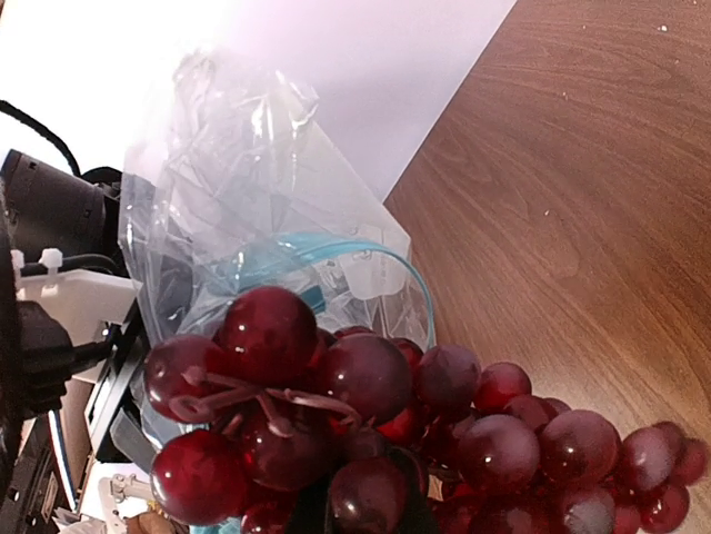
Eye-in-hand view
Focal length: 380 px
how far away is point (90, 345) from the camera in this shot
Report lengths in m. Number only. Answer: 0.109
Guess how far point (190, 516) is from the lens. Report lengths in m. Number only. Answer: 0.062
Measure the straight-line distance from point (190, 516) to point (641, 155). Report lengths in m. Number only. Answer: 0.357
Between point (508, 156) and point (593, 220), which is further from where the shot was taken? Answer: point (508, 156)
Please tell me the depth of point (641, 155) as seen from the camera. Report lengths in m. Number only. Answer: 0.245
